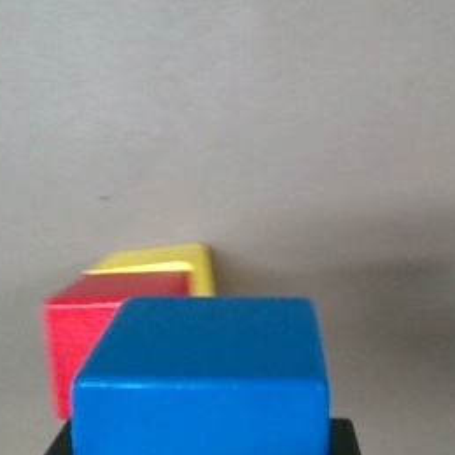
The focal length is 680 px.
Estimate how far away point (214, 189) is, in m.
0.343
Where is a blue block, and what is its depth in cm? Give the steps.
Location: (202, 392)
Edges: (74, 450), (328, 450)
Span in pixels = 328 - 74 = 254 px
Real span ≈ 4.9 cm
Depth = focal length × real span / span in pixels = 680 × 4.9 / 254 = 13.1 cm
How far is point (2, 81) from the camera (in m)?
0.341
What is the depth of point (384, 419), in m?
0.354
